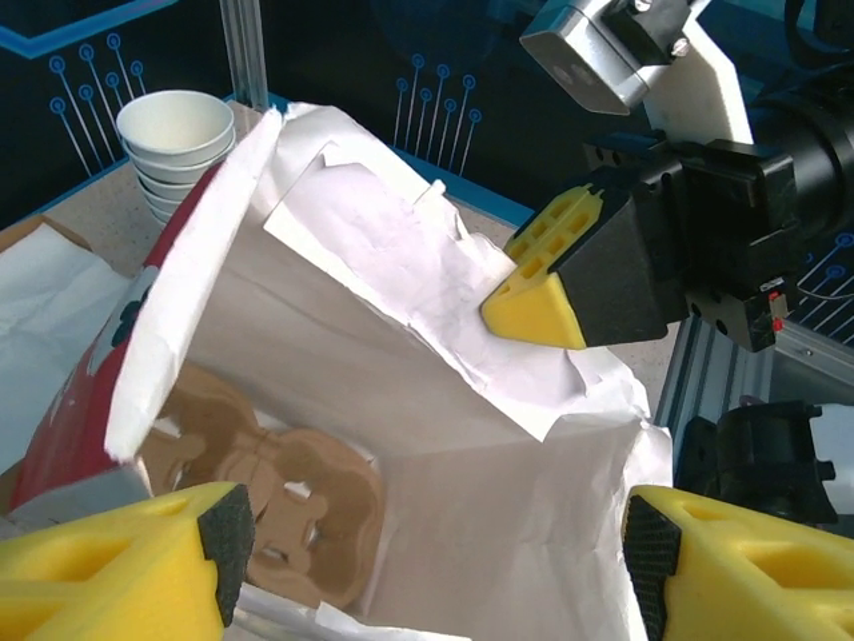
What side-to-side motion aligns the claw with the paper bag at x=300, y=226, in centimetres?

5.0 centimetres to the left.

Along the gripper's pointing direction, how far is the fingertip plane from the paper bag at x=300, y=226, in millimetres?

Approx. 117 millimetres.

